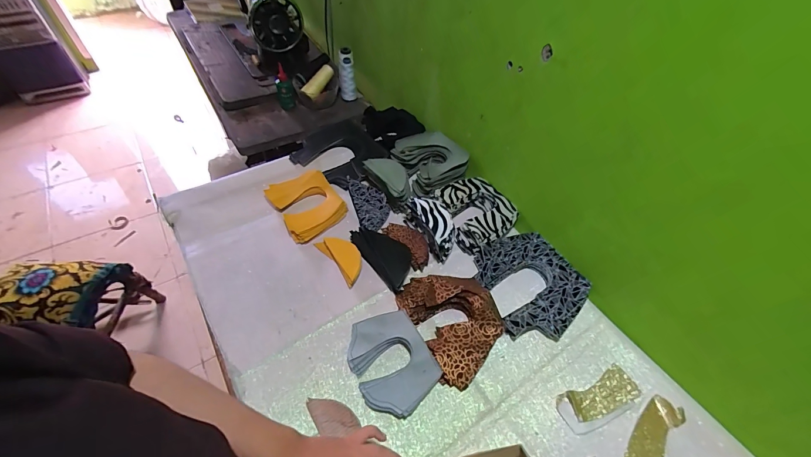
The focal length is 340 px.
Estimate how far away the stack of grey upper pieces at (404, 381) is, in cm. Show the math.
Edges: (356, 322), (412, 413)
Actual span ≈ 16.7 cm
Apparent span = √((412 − 356)² + (413 − 322)²) = 107 px
Distance = focal length × actual span / apparent span = 340 × 16.7 / 107 = 53.1 cm
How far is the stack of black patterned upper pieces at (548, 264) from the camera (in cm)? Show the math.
Edges: (484, 246), (569, 326)
Actual span ≈ 21.5 cm
Apparent span = √((569 − 484)² + (326 − 246)²) = 117 px
Distance = focal length × actual span / apparent span = 340 × 21.5 / 117 = 62.5 cm
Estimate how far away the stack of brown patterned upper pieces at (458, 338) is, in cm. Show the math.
Edges: (412, 278), (472, 381)
Actual span ≈ 20.1 cm
Apparent span = √((472 − 412)² + (381 − 278)²) = 119 px
Distance = focal length × actual span / apparent span = 340 × 20.1 / 119 = 57.4 cm
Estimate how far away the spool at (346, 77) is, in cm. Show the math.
Edges: (343, 47), (350, 101)
Actual span ≈ 15.2 cm
Apparent span = √((350 − 343)² + (101 − 47)²) = 54 px
Distance = focal length × actual span / apparent span = 340 × 15.2 / 54 = 95.7 cm
